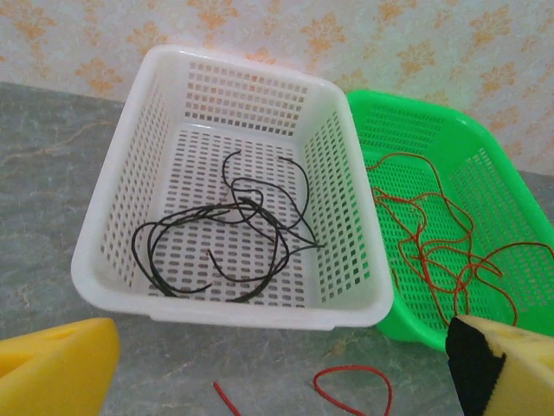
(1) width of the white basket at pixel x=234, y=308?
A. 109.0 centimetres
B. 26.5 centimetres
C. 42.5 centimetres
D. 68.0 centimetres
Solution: B. 26.5 centimetres
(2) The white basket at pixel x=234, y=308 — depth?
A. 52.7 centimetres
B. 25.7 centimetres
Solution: B. 25.7 centimetres
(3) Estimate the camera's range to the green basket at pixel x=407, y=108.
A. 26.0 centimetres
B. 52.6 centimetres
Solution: B. 52.6 centimetres
